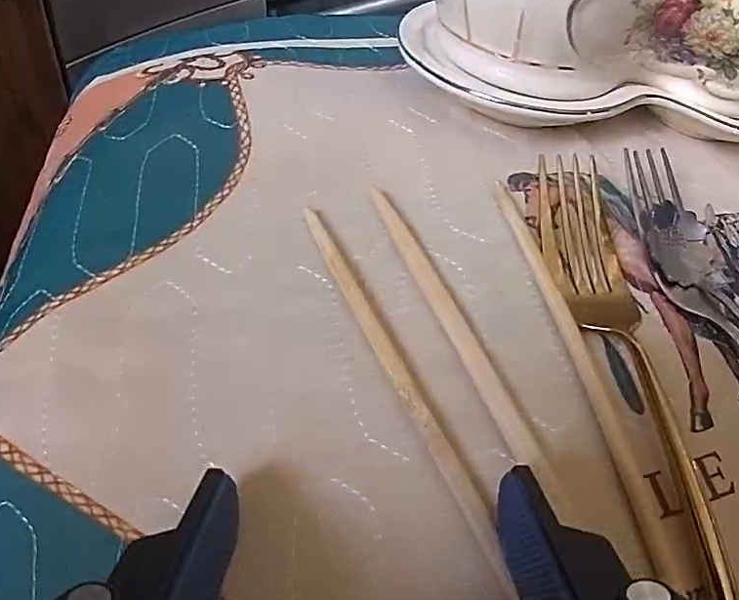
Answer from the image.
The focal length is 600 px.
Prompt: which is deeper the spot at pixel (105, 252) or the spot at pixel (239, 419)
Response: the spot at pixel (105, 252)

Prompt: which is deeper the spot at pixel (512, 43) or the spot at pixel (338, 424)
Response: the spot at pixel (512, 43)

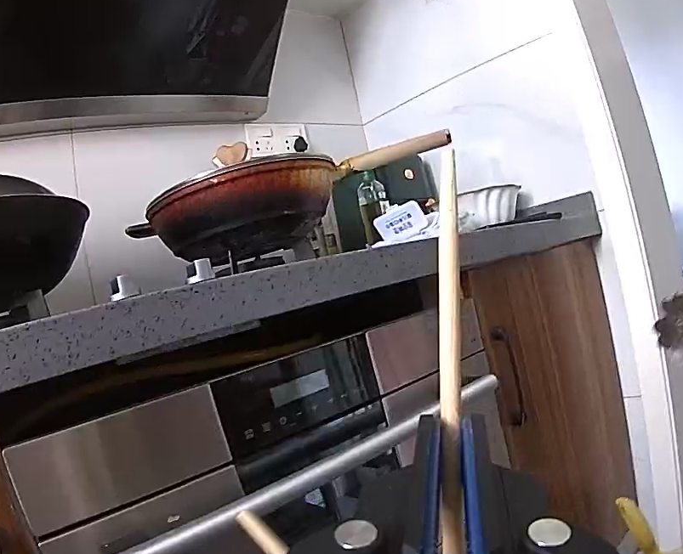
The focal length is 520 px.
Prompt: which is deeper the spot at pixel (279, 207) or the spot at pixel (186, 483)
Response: the spot at pixel (279, 207)

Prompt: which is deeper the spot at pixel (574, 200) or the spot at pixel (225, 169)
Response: the spot at pixel (574, 200)

